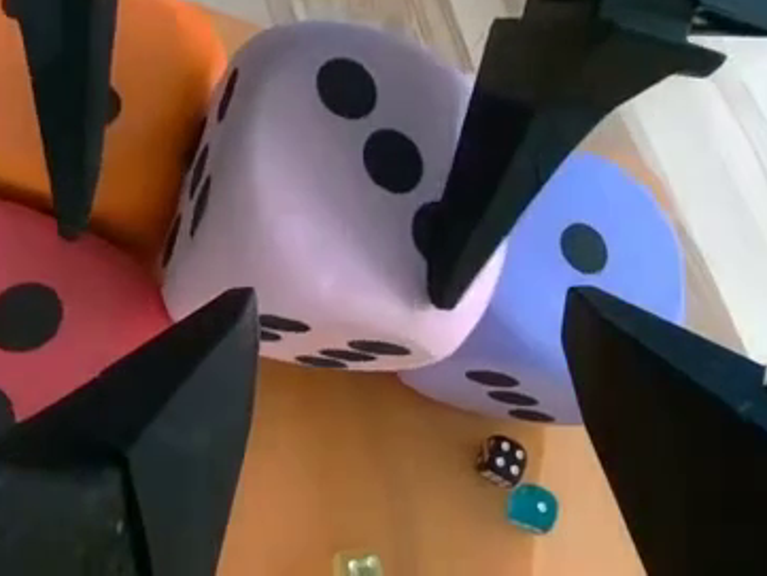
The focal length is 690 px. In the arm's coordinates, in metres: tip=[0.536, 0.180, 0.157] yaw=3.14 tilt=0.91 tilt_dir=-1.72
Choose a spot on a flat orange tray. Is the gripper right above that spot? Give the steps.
Flat orange tray: at (307, 451)
Going straight down, the gripper lands at: (308, 464)
Offset right in the picture: about -0.001 m
Offset up in the picture: about 0.004 m
Picture right, in the arm's axes = (cos(yaw), sin(yaw)) = (cos(3.14), sin(3.14)) = (-1.000, 0.002)
Picture up, in the arm's axes = (-sin(yaw), cos(yaw)) = (-0.002, -1.000)
Move = offset right * picture right + offset up * picture up = -0.001 * (-1.000, 0.002) + 0.004 * (-0.002, -1.000) = (0.001, -0.004) m
Goal = tip + move = (0.536, 0.180) + (0.001, -0.004) = (0.537, 0.176) m
Distance to move = sqrt(0.001^2 + (-0.004)^2) = 0.004 m
Lined up (within 0.02 m)? 0.004 < 0.02, so yes
